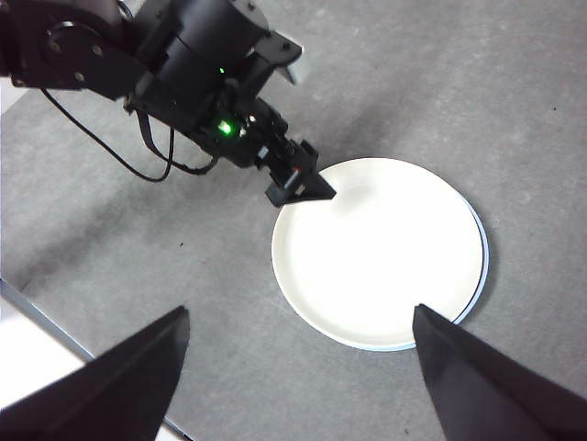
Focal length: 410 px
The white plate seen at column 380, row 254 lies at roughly 43 centimetres from the camera.
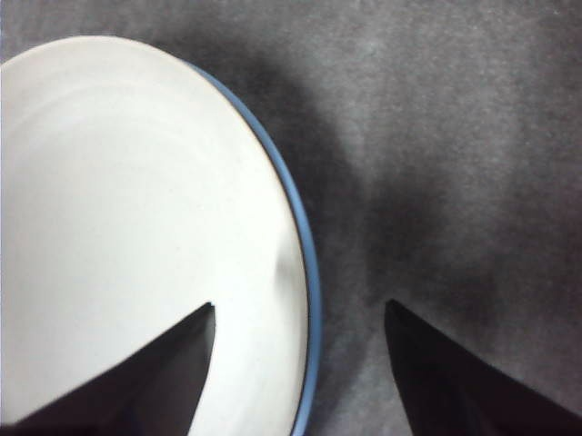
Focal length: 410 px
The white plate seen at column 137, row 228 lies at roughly 18 centimetres from the camera.
